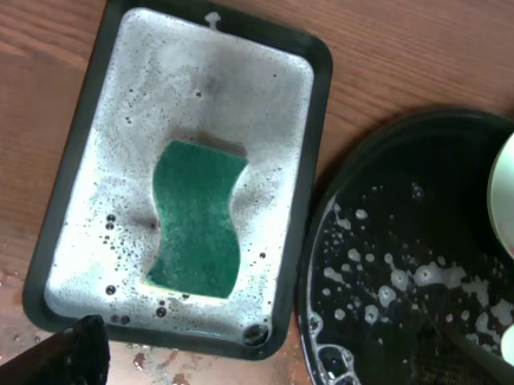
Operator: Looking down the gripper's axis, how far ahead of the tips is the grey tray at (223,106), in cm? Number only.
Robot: 26.3
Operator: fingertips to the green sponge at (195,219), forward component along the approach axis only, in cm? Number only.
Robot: 18.4
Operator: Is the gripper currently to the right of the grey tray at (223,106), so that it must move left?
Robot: Yes
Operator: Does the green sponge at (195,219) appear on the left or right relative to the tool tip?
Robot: left
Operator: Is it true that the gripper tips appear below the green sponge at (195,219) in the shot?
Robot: Yes
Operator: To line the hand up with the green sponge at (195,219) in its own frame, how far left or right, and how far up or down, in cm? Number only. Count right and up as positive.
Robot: (-5.0, -6.8)
